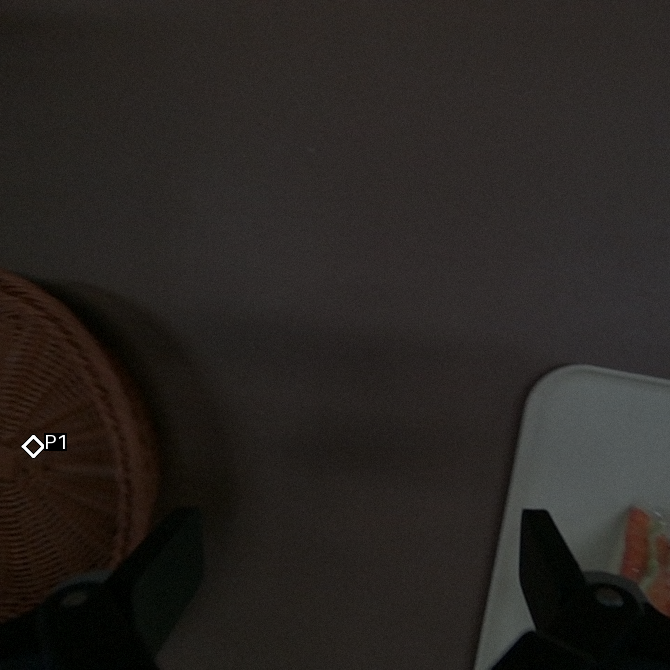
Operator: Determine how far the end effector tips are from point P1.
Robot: About 0.349 metres.
